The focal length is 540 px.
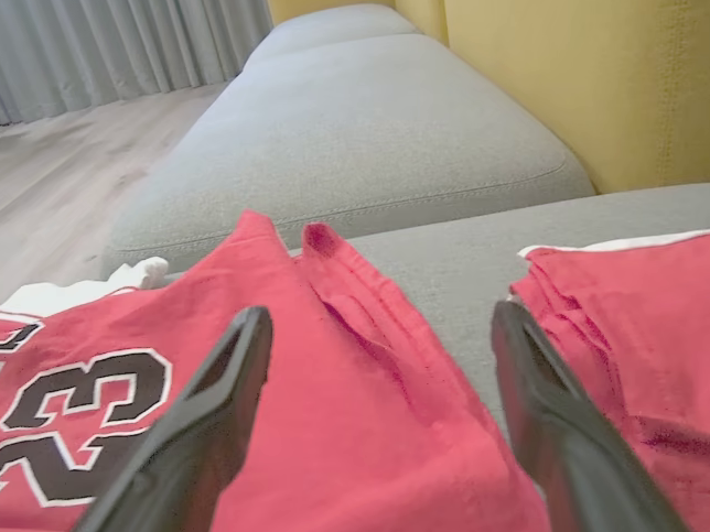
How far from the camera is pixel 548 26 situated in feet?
2.284

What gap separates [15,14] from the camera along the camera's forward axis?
3.268 meters

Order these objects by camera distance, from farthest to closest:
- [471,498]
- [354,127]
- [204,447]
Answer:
[354,127] → [471,498] → [204,447]

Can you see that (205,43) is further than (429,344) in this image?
Yes

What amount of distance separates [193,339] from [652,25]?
47.5 cm

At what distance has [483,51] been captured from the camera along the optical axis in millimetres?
1059

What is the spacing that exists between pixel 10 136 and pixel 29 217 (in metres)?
1.732

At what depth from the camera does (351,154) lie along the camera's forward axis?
2.054 feet

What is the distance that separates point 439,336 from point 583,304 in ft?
0.268

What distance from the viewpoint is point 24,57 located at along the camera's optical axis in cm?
337.7

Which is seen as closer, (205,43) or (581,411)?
(581,411)

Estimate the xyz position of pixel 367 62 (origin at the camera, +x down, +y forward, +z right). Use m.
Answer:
(-0.404, 1.085, 0.025)

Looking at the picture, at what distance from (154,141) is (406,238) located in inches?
88.50

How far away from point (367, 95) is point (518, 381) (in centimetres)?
80.0

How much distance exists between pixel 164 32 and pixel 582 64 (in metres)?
3.296

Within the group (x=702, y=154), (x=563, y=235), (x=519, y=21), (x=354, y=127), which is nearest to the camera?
(x=563, y=235)

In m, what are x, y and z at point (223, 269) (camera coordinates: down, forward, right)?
(0.002, 0.307, -0.073)

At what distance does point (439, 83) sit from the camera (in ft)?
2.814

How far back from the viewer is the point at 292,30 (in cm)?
201.3

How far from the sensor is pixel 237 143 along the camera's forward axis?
72.9 centimetres

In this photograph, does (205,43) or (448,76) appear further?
(205,43)

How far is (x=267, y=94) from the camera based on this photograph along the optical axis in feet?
3.172

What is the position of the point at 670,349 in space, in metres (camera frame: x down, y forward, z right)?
(0.030, 0.191, 0.114)
